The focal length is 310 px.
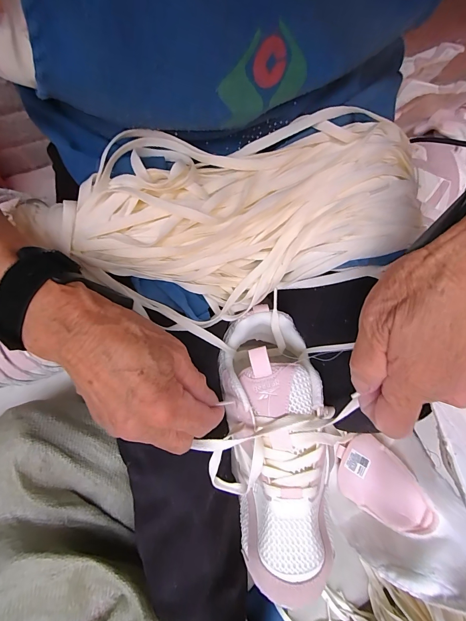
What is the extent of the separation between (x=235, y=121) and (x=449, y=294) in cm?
17.6

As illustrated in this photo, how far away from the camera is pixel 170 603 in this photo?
1.059 feet

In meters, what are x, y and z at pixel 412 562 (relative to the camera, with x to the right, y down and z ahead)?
(0.179, 0.253, 0.315)

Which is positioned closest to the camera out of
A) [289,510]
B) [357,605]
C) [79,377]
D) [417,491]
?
[79,377]

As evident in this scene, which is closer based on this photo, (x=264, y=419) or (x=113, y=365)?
(x=113, y=365)

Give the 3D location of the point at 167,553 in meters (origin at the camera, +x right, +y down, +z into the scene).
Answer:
(-0.064, 0.238, 0.306)

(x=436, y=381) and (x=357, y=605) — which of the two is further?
(x=357, y=605)

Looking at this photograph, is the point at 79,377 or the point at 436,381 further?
the point at 79,377

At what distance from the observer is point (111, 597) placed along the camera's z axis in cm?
37.7

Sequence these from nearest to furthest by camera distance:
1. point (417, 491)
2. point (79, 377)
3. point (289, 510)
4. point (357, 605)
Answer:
point (79, 377)
point (289, 510)
point (417, 491)
point (357, 605)

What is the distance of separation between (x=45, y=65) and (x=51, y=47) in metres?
0.01

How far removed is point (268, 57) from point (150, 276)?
16.7cm

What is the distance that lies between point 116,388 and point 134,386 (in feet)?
0.04

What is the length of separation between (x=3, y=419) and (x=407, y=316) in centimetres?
50.0

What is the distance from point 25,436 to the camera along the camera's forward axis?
1.313 feet

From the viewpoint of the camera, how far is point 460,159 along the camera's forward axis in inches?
20.66

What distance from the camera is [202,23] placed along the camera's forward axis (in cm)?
16.5

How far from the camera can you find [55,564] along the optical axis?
0.36m

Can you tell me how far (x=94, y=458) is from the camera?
17.17 inches

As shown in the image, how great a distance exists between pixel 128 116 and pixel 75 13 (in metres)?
0.06

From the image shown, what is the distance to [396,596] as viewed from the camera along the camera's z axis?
16.60 inches

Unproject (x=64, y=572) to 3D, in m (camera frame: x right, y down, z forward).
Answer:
(-0.196, 0.305, 0.364)

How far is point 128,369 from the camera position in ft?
0.61
